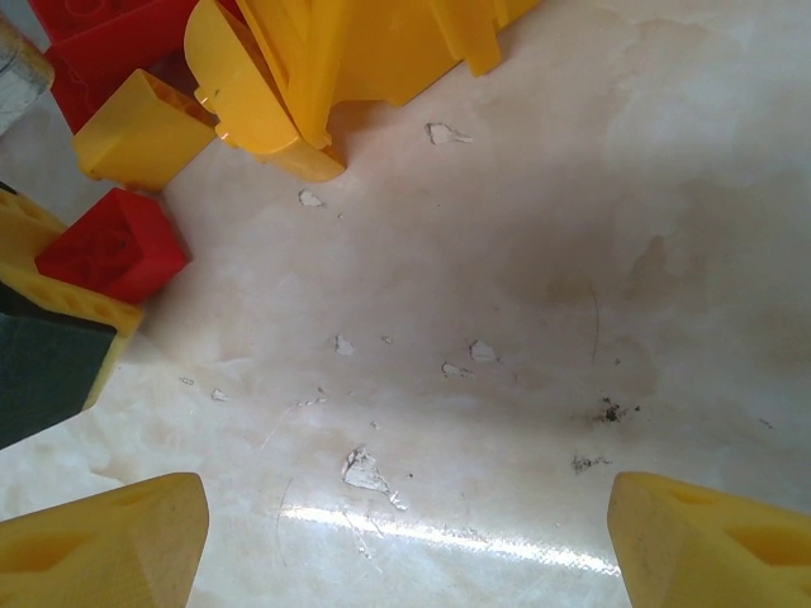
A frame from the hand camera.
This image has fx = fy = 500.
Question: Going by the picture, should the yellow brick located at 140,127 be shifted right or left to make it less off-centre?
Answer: Right

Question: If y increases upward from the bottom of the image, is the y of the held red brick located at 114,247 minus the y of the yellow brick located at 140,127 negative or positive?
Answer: Negative

